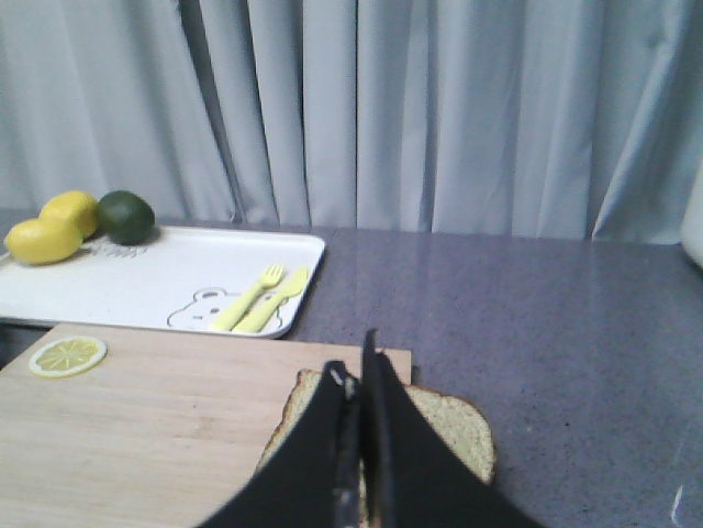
how much farther is pixel (x=368, y=64) compared to pixel (x=535, y=376)
(Unit: m) Round it.
0.24 m

Between pixel (x=330, y=387) and pixel (x=603, y=171), which is further from where the shot was taken?
Pixel (x=603, y=171)

How far into the scene is pixel (x=581, y=468), counting from the camera? (Unit: m) Round it.
0.38 m

